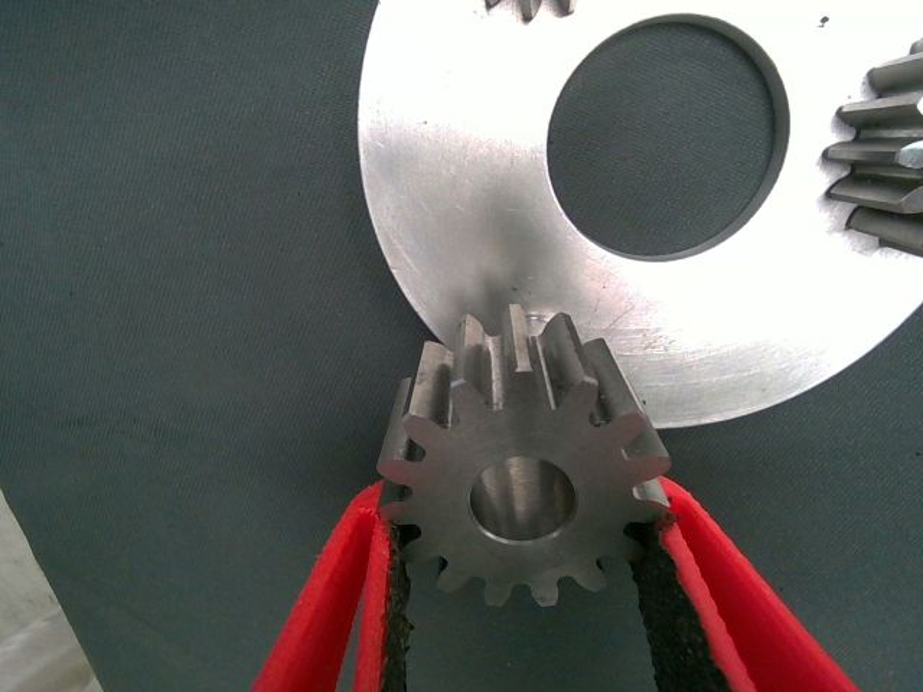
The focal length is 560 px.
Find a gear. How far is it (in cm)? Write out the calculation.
Position in the image: (524, 447)
Opposite edges: (407, 524), (633, 396)
Span in the image = sqrt((633 - 407)^2 + (524 - 396)^2) = 260 px
Physical span ≈ 3.7 cm
Distance = focal length * physical span / span in the image = 560 * 3.7 / 260 = 8.0 cm
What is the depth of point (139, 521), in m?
0.184
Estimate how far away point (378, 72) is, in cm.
12.2
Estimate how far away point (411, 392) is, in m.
0.081
